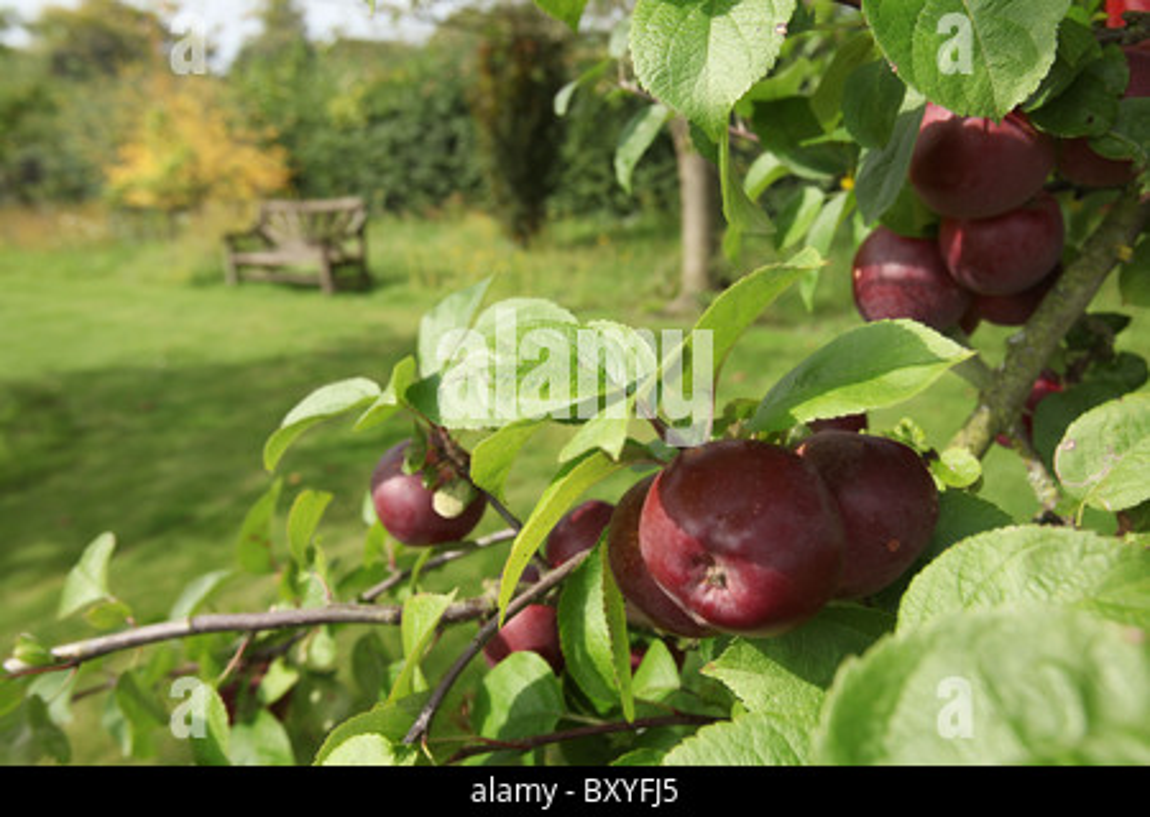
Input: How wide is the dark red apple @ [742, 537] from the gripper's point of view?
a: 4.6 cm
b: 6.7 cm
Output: b: 6.7 cm
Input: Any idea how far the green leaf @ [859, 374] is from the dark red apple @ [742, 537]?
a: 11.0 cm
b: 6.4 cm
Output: b: 6.4 cm
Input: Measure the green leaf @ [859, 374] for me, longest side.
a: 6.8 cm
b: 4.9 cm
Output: a: 6.8 cm
